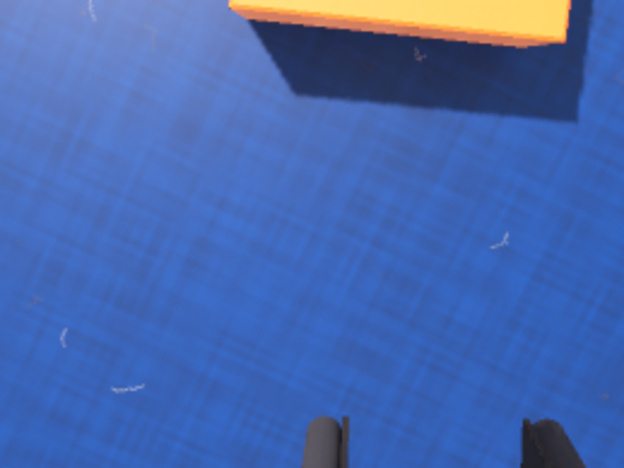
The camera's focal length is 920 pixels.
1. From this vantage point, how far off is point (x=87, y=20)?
Somewhere near 24.9 centimetres.
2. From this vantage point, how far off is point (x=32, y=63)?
Somewhere near 25.2 centimetres.
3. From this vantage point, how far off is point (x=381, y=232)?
Somewhere near 25.9 centimetres.
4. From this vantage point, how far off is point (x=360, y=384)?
Somewhere near 26.7 centimetres.
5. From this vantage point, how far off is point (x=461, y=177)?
Somewhere near 25.6 centimetres.
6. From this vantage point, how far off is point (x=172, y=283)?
Somewhere near 26.2 centimetres.
